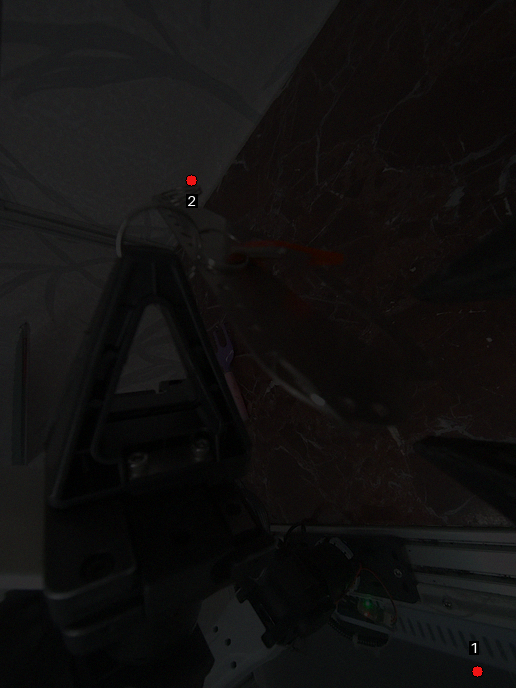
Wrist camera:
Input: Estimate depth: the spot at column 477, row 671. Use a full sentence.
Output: The depth of the spot at column 477, row 671 is 26.7 cm.
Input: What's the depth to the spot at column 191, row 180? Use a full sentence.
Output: The z-distance from the camera to the spot at column 191, row 180 is 71.2 cm.
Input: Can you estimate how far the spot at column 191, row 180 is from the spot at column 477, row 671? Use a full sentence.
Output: The actual distance between the spot at column 477, row 671 and the spot at column 191, row 180 is close to 91.3 cm.
